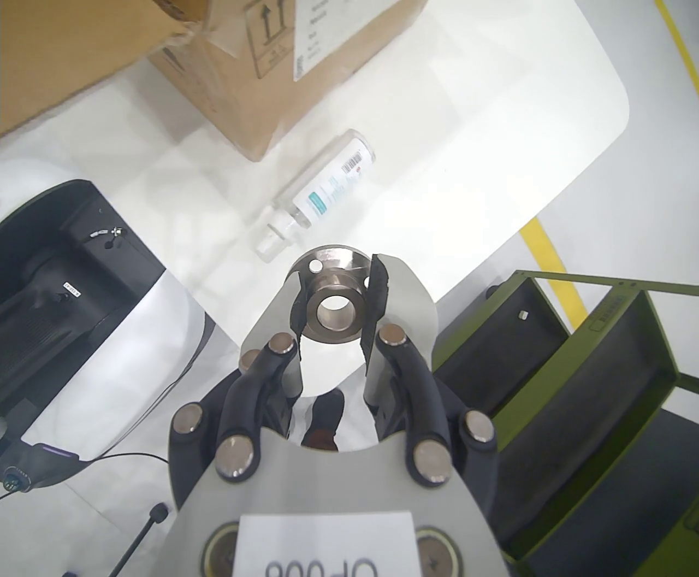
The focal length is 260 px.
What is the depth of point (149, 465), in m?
0.858
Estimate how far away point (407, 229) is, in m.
0.290
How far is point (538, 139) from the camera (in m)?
0.299
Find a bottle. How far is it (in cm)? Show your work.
Pixel: (331, 175)
Edge pixels: (255, 247), (366, 142)
Size in the image = sqrt((366 - 255)**2 + (247 - 142)**2) = 153 px
Actual size ~ 14.3 cm
Distance = focal length * actual size / size in the image = 260 * 14.3 / 153 = 24.3 cm
